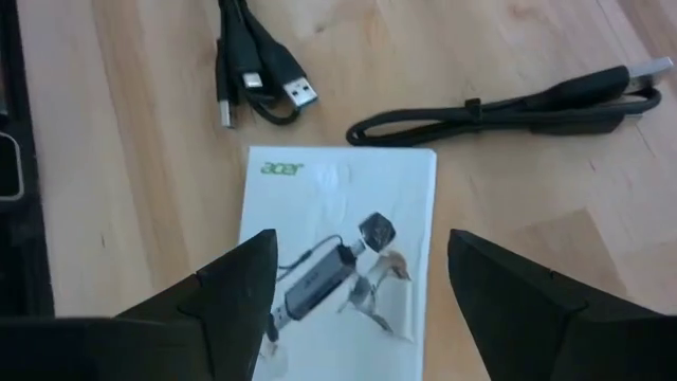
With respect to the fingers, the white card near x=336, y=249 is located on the left.
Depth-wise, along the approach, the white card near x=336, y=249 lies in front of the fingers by 0.029 m.
